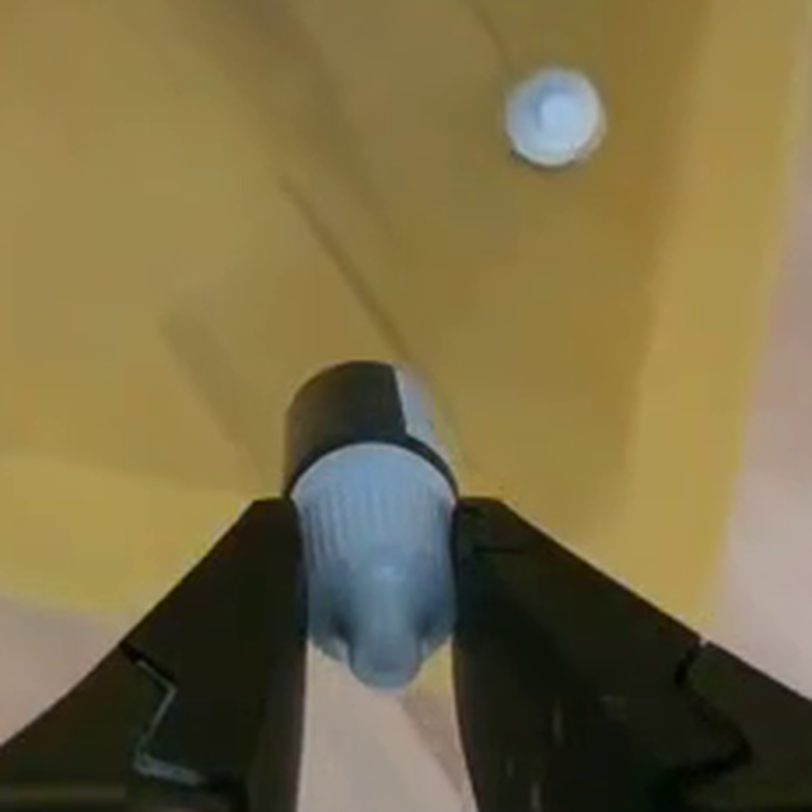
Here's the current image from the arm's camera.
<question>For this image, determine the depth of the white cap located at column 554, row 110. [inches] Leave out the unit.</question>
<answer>7.8</answer>
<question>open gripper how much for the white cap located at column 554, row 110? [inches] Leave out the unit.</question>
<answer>0.7</answer>
